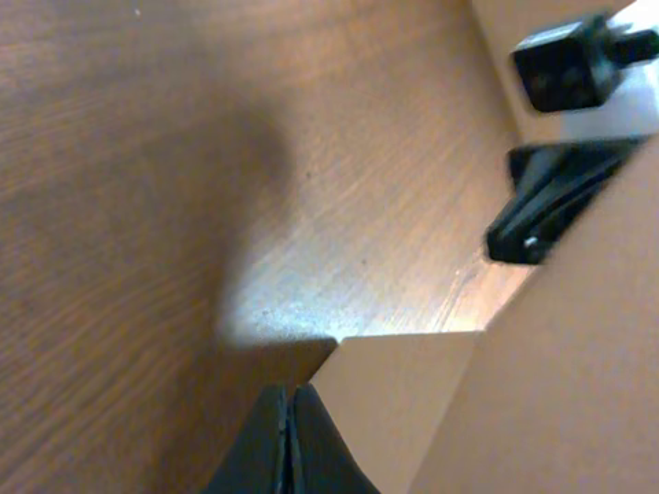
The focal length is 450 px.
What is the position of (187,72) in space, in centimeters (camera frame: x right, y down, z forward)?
(-8.6, -10.6, 26.4)

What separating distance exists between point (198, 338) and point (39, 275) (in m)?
0.08

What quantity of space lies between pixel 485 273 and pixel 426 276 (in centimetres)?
15.8

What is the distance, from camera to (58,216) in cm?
18.9

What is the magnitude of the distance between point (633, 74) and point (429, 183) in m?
0.26

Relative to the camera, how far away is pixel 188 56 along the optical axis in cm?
26.7

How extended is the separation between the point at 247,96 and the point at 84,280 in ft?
0.55

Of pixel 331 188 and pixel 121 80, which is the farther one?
pixel 331 188

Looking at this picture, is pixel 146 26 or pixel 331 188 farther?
pixel 331 188

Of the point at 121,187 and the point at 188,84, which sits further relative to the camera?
the point at 188,84

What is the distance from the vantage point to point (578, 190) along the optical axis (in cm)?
22.6

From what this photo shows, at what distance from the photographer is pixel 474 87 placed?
2.293ft

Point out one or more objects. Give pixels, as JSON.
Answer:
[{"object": "cardboard", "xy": [626, 316]}]

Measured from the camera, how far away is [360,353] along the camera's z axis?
11.10 inches

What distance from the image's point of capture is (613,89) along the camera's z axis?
0.773 ft

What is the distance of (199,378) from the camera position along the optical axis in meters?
0.23

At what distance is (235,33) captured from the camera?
304 mm

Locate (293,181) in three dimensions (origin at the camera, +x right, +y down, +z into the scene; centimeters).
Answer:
(-2.6, -4.6, 31.7)
